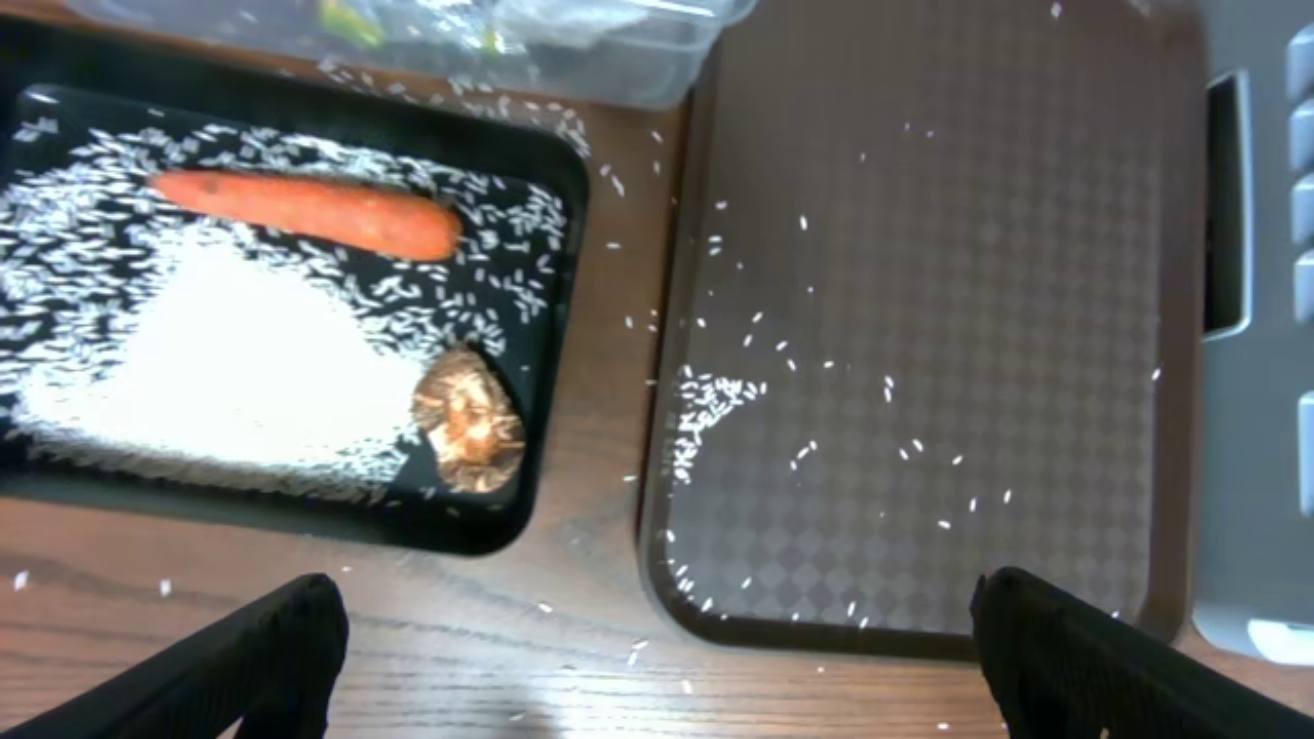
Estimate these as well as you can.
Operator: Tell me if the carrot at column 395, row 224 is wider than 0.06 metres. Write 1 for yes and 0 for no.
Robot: 0
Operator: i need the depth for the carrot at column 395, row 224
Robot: 0.291 metres.
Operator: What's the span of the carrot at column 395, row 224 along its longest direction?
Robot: 0.139 metres.
